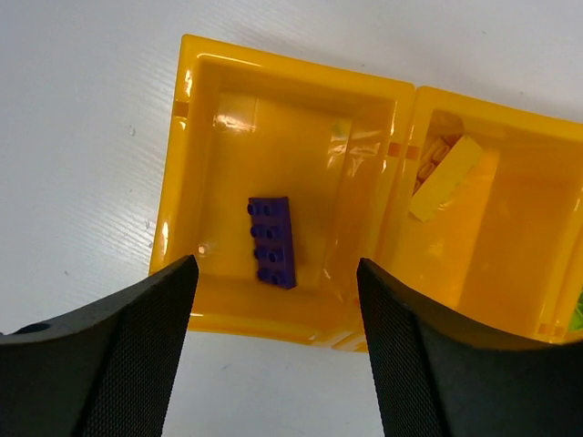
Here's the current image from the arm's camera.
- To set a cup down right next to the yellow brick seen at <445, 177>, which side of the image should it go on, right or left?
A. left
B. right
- B
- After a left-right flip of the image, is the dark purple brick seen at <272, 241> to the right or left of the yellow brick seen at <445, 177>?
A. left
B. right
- B
